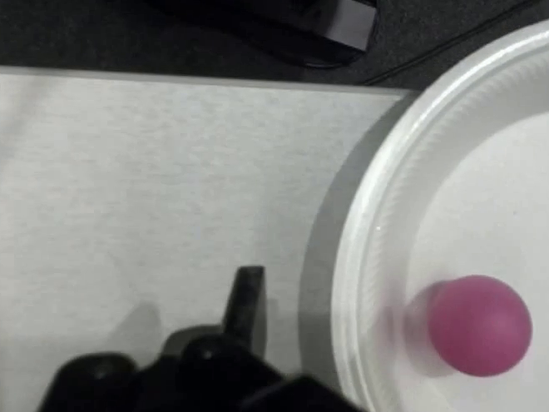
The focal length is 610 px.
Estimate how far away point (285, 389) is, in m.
0.095
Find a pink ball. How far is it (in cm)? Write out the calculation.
Pixel: (480, 325)
Endpoints: (427, 326), (531, 326)
Apparent size = 531 − 427 = 104 px
True size ≈ 3.9 cm
Depth = focal length × true size ÷ apparent size = 610 × 3.9 ÷ 104 = 22.9 cm
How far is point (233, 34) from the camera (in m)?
1.005
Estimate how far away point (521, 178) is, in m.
0.261
